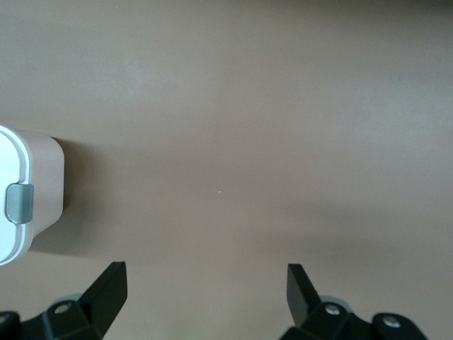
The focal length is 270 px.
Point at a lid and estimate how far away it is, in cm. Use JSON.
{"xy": [16, 184], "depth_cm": 42.8}
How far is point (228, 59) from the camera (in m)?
0.540
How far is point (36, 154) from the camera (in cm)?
46.5
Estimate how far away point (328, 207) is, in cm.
58.2
